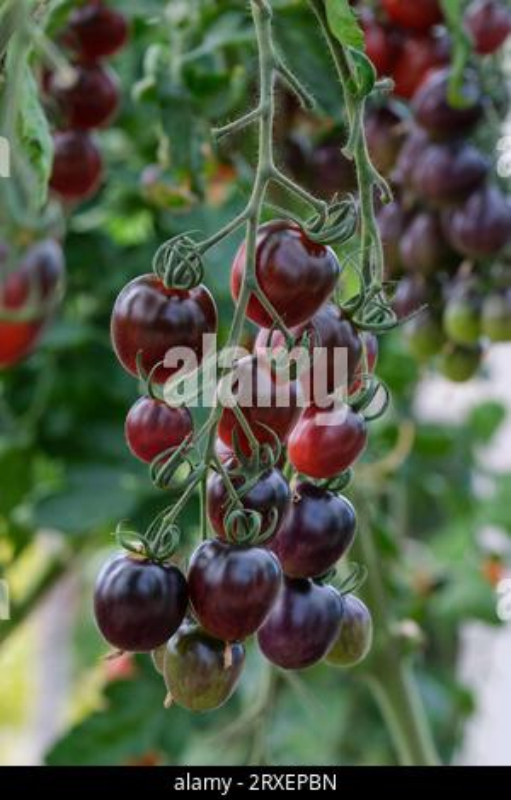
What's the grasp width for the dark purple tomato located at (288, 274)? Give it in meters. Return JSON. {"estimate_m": 0.032}
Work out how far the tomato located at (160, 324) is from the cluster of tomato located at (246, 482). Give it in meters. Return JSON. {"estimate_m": 0.054}
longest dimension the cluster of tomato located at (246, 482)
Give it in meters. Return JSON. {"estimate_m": 0.144}
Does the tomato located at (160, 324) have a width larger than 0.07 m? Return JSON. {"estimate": false}
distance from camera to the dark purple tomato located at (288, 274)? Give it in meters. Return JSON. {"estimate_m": 0.612}
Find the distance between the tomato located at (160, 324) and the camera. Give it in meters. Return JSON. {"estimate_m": 0.617}
